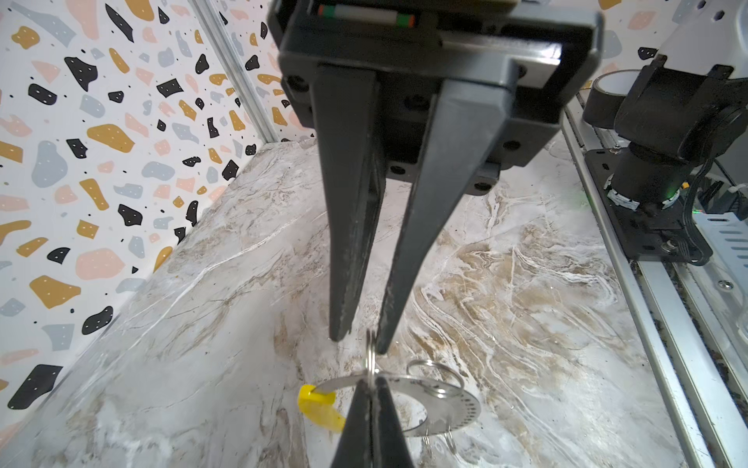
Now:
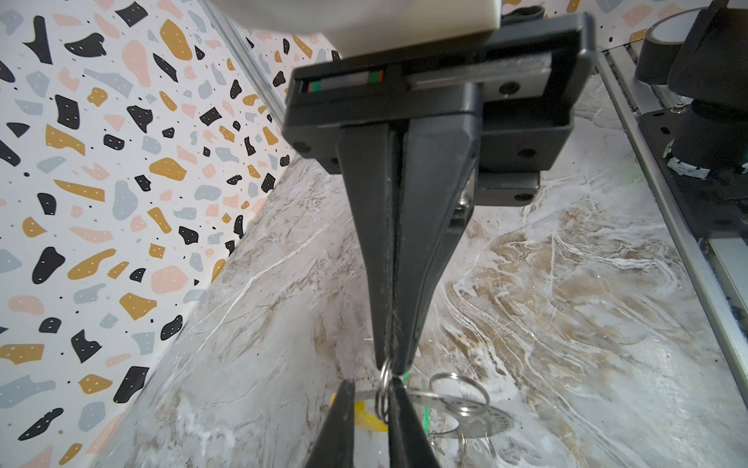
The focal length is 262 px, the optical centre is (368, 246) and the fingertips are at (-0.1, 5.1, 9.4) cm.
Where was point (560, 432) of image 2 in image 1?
[516, 431]
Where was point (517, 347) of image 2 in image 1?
[480, 350]
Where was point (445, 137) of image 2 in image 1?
[478, 109]
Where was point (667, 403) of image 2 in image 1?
[606, 403]
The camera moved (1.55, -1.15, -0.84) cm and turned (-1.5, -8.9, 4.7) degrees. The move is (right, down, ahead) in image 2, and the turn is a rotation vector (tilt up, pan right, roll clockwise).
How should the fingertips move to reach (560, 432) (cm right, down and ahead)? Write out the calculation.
Same point in image 1: (516, 431)
Lens distortion: small
With the camera's turn undone = (516, 431) rotated by (1.5, 8.9, -4.7) degrees = (588, 426)
Parallax in x = 588 - 560 = 28 px
Pixels from centre = 588 - 368 = 220 px
Depth = (focal length * move right - pixels from centre * move ahead) / parallax = (262 * 1.55 - 220 * (-0.84)) / 28 = (406.1 - (-184.8)) / 28 = 590.9 / 28 = 21.1 cm
Right of the camera ~ 15.6 cm
Down from the camera ~ 14.0 cm
Offset = (right, down, depth) - fingertips = (15.6, 14.0, 21.1) - (-0.1, 5.1, 9.4) = (15.7, 8.9, 11.7) cm
Between the fingers? no
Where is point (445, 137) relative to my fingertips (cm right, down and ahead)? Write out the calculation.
Same point in image 1: (478, 109)
Lens distortion: small
With the camera's turn undone = (478, 109) rotated by (1.5, 8.9, -4.7) degrees = (518, 77)
Parallax in x = 518 - 445 = 73 px
Pixels from centre = 518 - 368 = 150 px
Depth = (focal length * move right - pixels from centre * move ahead) / parallax = (262 * 1.55 - 150 * (-0.84)) / 73 = (406.1 - (-126)) / 73 = 532.1 / 73 = 7.3 cm
Right of the camera ~ 2.1 cm
Down from the camera ~ -2.8 cm
Offset = (right, down, depth) - fingertips = (2.1, -2.8, 7.3) - (-0.1, 5.1, 9.4) = (2.2, -7.9, -2.1) cm
Between the fingers? no
